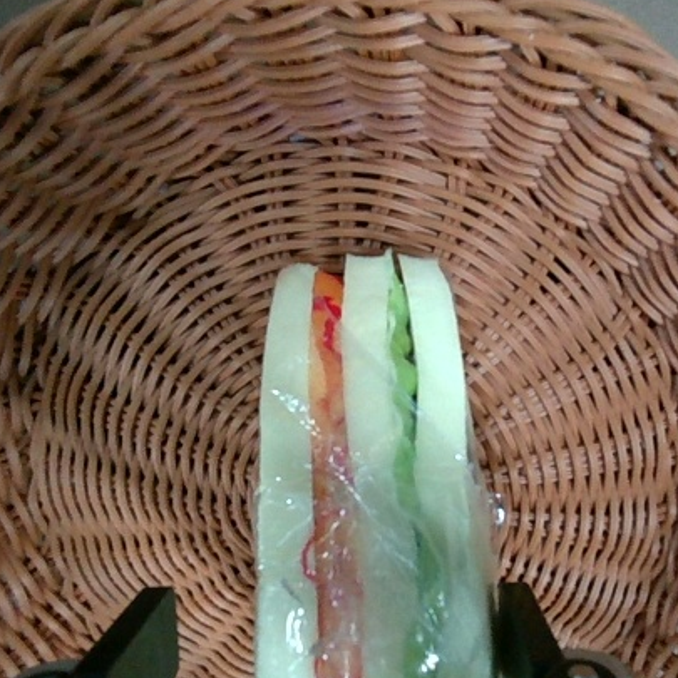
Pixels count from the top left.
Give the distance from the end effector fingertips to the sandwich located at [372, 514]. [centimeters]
Distance is 3.2 cm.
